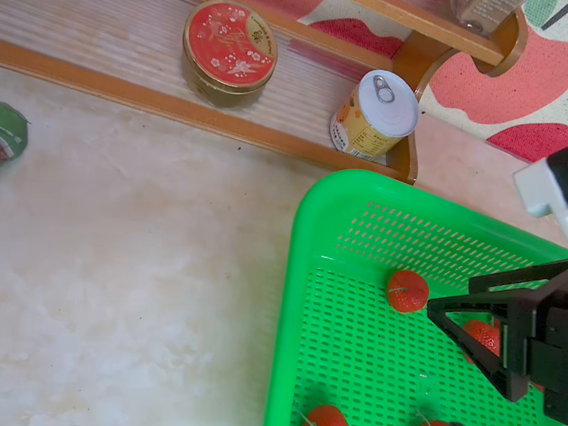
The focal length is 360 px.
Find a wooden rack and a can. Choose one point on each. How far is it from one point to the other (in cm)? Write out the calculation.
Wooden rack: at (44, 3), depth ≈ 36.5 cm
Can: at (231, 50), depth ≈ 36.1 cm
Gap across the image ≈ 19.8 cm
Depth gap = 36.5 - 36.1 = 0.4 cm
Total distance = sqrt(gap across the image^2 + depth gap^2) = sqrt(19.8^2 + 0.4^2) = 19.8 cm
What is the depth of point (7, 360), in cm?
25.3
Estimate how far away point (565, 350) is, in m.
0.182
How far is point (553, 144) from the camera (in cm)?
53.4
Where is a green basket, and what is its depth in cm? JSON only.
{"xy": [362, 358], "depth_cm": 33.2}
